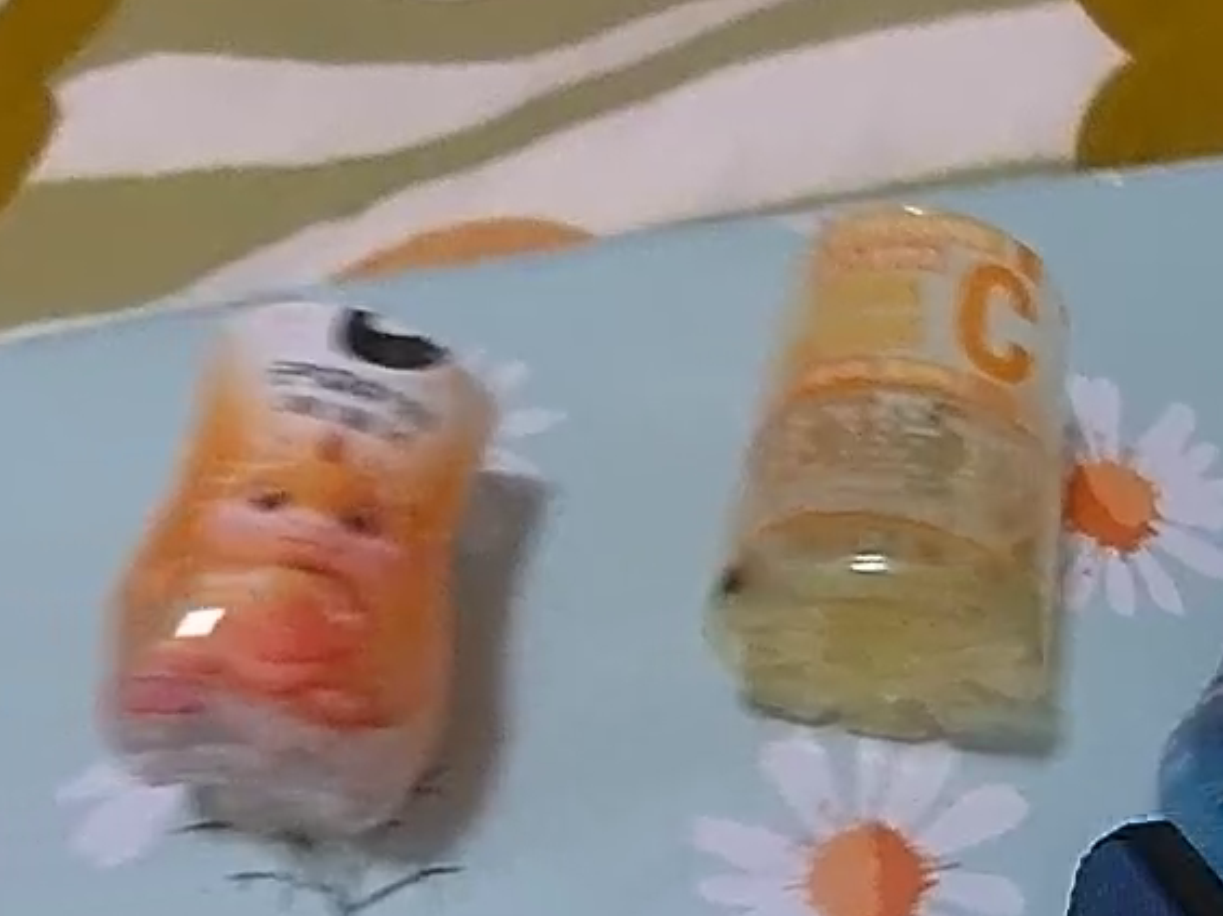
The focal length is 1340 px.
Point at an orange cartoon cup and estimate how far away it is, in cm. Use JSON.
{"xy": [278, 685], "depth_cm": 20.0}
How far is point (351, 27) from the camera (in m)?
0.647
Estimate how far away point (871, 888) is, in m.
0.222
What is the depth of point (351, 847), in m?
0.239
